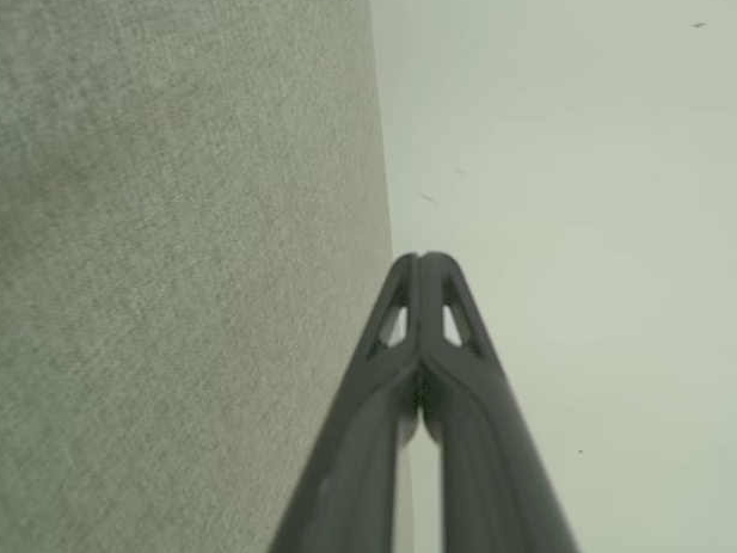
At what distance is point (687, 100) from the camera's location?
15.06 inches

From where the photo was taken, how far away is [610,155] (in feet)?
1.35

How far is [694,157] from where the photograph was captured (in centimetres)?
39.7

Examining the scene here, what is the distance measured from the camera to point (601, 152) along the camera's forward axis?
1.357ft

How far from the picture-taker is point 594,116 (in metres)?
0.40

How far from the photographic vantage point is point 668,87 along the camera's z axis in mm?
382
